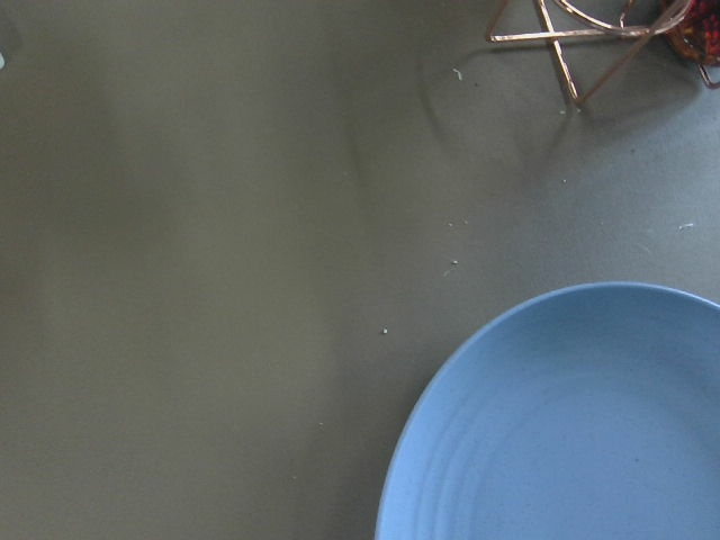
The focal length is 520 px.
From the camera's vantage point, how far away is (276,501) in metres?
0.217

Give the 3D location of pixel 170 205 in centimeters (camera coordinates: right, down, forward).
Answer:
(-8.8, -3.1, 24.2)

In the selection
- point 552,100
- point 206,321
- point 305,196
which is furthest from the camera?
point 552,100

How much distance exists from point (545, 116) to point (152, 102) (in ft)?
0.667

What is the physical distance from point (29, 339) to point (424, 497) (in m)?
0.177

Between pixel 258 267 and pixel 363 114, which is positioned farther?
pixel 363 114

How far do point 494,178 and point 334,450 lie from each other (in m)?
0.155

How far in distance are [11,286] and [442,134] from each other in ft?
0.698

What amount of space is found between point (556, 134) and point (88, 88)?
0.783 feet

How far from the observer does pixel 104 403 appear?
0.711ft

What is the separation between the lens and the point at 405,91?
0.904ft

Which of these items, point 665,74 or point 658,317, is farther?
point 665,74

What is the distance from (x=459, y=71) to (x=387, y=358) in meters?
0.160

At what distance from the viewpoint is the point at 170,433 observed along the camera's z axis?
0.713ft

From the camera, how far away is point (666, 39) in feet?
1.006

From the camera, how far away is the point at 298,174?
25.5 centimetres

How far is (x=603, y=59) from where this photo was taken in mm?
300

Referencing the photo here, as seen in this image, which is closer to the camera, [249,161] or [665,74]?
[249,161]

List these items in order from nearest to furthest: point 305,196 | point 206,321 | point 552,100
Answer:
1. point 206,321
2. point 305,196
3. point 552,100

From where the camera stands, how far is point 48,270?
0.745 feet

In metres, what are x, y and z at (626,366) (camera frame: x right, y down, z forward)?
(0.125, 0.044, 0.246)

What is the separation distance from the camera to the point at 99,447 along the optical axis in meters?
0.212

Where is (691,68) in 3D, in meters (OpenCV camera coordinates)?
(0.196, -0.121, 0.308)
